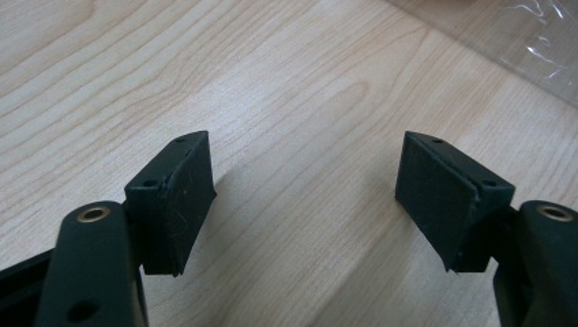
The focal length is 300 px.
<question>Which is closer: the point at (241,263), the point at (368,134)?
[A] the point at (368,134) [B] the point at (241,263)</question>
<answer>[B] the point at (241,263)</answer>
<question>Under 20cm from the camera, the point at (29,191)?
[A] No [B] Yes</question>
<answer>[B] Yes</answer>
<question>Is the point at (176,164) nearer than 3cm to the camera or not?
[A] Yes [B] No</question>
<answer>[B] No</answer>
